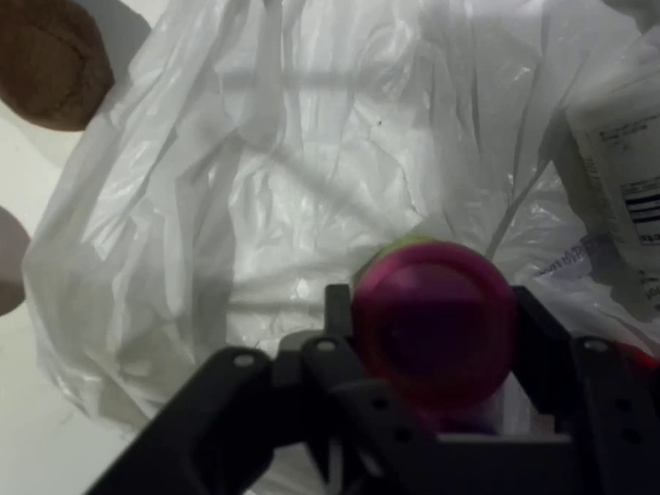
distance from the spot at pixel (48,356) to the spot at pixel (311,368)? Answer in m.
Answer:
0.095 m.
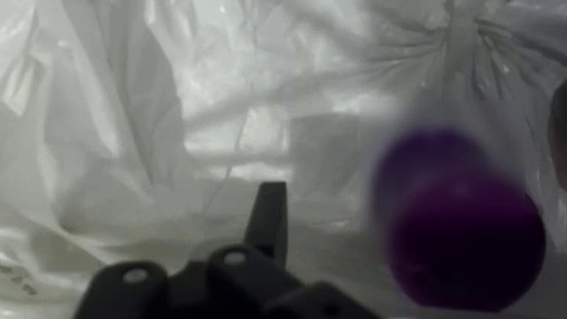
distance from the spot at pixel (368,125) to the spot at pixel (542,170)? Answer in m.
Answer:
0.066 m.
